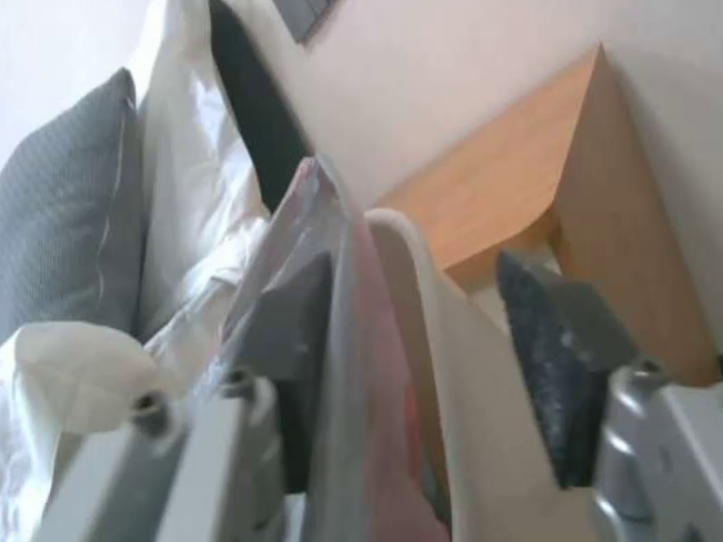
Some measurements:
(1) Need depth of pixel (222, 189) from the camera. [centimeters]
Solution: It's about 72.1 centimeters away.
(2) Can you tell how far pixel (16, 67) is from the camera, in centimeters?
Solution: Close to 107.4 centimeters.
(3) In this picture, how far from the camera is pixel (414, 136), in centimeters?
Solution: It's roughly 71.0 centimeters from the lens.
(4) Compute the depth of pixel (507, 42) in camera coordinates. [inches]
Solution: Estimated at 23.0 inches.
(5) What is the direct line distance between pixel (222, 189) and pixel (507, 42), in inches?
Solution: About 18.1 inches apart.
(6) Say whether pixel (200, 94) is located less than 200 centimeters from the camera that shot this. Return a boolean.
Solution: True
